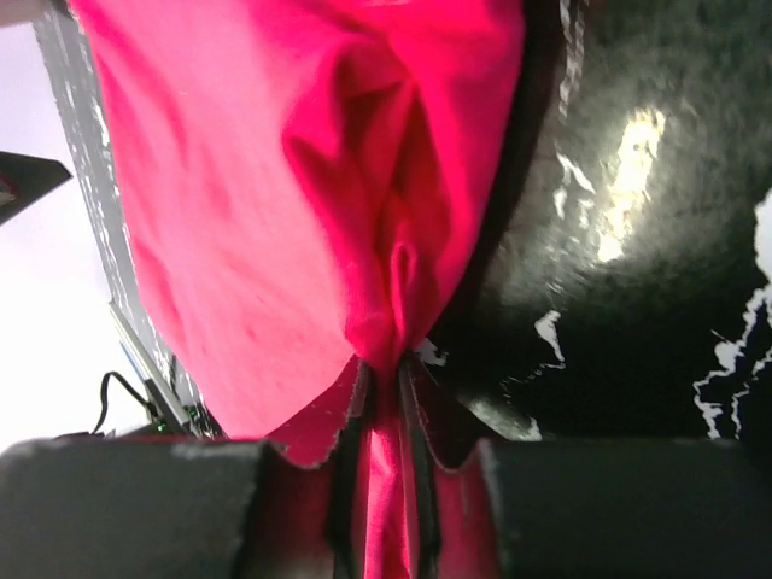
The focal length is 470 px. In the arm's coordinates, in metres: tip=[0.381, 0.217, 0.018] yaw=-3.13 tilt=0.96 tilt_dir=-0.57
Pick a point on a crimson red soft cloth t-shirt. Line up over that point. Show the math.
Crimson red soft cloth t-shirt: pixel (306, 145)
Spot straight below the gripper: (403, 348)
Offset right in the image ≈ 0.000 m
Offset up in the image ≈ 0.066 m
Image right, in the arm's axes = (cos(yaw), sin(yaw)) = (cos(-3.13), sin(-3.13)) = (-1.000, -0.012)
Image up, in the arm's axes = (-sin(yaw), cos(yaw)) = (0.012, -1.000)
Move = offset right · image right + offset up · image up = 0.000 · (-1.000, -0.012) + 0.066 · (0.012, -1.000) = (0.001, -0.066) m
Target = tip + move = (0.381, 0.217) + (0.001, -0.066) = (0.382, 0.151) m
Length of the move = √(0.001² + (-0.066)²) = 0.066 m
Lined up before moving (within 0.02 m)? 0.066 ≥ 0.02, so no
